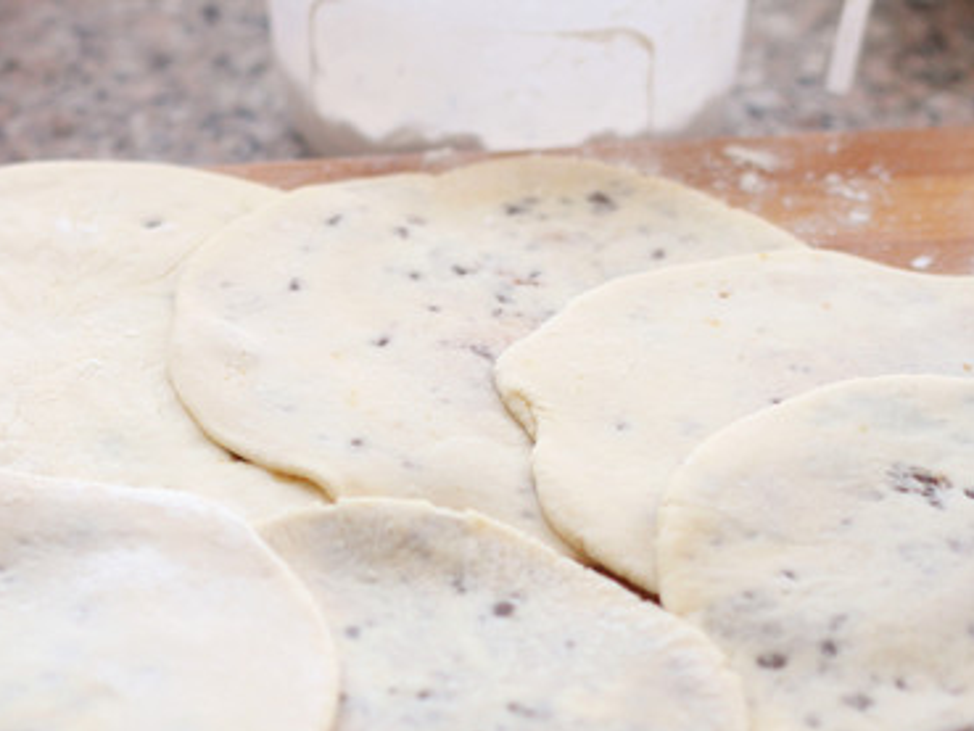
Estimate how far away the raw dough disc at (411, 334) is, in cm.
60.2
